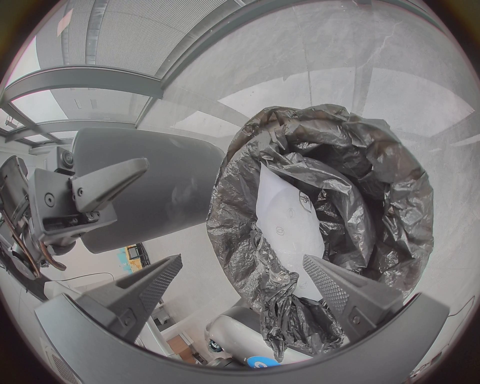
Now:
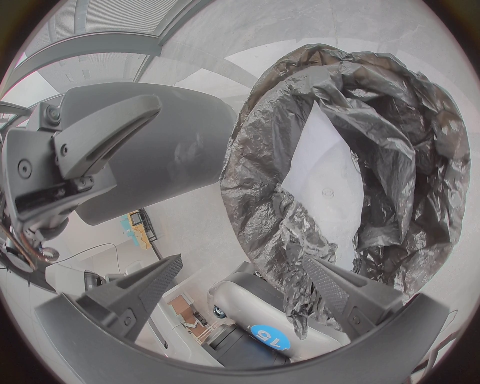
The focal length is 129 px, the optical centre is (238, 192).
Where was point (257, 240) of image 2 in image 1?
[240, 271]
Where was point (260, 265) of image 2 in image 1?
[246, 294]
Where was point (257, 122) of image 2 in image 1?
[229, 176]
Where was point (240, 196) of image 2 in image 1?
[222, 234]
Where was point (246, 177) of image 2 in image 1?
[226, 218]
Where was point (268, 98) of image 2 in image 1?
[235, 158]
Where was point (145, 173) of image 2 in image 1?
[145, 211]
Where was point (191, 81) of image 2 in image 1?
[189, 123]
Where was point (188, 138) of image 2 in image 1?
[184, 181]
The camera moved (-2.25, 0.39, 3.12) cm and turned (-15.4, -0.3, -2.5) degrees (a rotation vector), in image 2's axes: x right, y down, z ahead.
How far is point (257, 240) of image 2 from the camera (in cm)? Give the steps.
In image 1: (240, 271)
Lens distortion: too large to triangulate
Estimated depth ≈ 15.0 cm
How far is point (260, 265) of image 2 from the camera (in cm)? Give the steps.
In image 1: (246, 294)
Lens distortion: too large to triangulate
Estimated depth ≈ 14.5 cm
